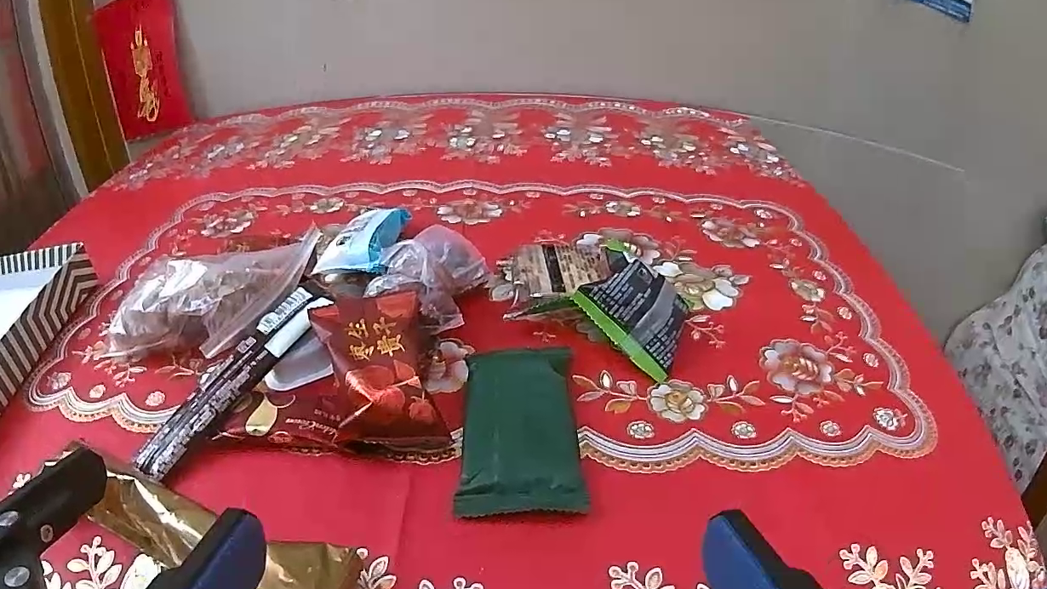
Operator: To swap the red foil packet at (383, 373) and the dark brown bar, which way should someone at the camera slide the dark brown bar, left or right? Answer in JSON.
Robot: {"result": "right"}
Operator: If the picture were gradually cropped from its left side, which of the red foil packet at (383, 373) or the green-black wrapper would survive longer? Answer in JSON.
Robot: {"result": "the green-black wrapper"}
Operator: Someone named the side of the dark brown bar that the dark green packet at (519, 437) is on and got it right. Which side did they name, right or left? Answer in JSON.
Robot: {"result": "right"}
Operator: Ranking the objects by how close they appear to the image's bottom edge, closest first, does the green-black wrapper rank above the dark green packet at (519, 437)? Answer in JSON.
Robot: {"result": "no"}
